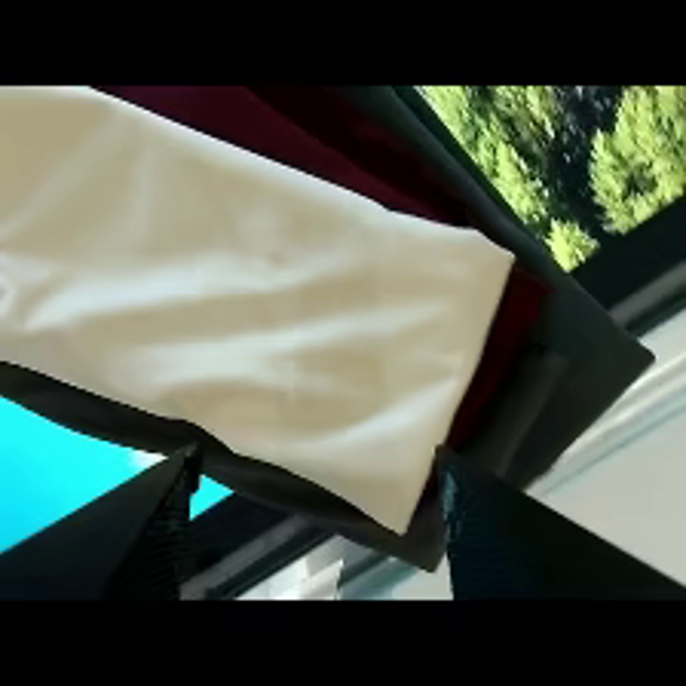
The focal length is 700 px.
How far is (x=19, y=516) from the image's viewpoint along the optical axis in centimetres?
51.1

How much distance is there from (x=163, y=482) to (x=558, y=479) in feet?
1.418

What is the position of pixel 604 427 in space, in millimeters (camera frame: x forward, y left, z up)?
(507, -221, -34)

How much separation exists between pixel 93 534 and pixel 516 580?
70 mm

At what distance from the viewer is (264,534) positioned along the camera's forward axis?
1.697 feet

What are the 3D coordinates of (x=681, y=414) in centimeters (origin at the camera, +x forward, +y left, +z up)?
(50.3, -27.3, -2.5)

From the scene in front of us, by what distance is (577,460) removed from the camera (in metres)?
0.510

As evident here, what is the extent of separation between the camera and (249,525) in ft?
1.695

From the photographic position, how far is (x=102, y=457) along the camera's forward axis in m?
0.503

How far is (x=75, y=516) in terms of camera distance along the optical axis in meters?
0.125

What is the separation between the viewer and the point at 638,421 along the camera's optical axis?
50.5cm

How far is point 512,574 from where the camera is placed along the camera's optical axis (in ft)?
0.384

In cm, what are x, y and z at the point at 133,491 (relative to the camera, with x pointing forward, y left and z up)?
(13.6, 3.2, -2.2)

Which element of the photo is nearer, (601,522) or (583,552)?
(583,552)

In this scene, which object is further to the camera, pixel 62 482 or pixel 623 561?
pixel 62 482

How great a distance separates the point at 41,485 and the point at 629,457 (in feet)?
1.393

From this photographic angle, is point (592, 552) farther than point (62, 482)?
No

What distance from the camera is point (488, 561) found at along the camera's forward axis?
12.8 centimetres

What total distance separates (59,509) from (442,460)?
1.359 feet

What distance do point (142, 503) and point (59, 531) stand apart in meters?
0.016
